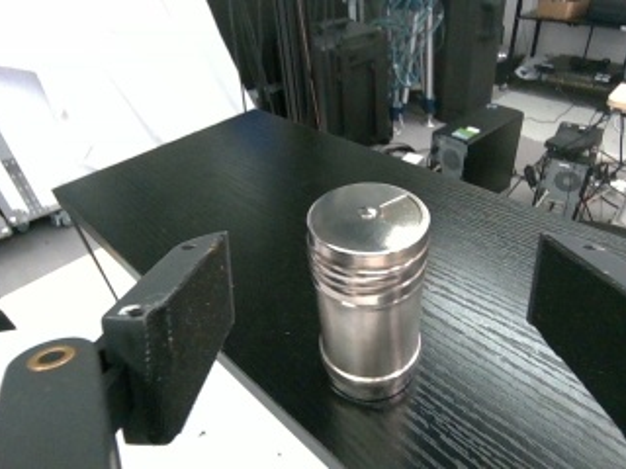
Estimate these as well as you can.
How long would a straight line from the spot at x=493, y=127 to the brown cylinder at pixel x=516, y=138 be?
This photo doesn't show any brown cylinder.
Point to the steel cylinder.
x=368, y=294
Is the black table at pixel x=222, y=167 farther from the camera than the spot at x=452, y=192, or is it the other way around?
the black table at pixel x=222, y=167
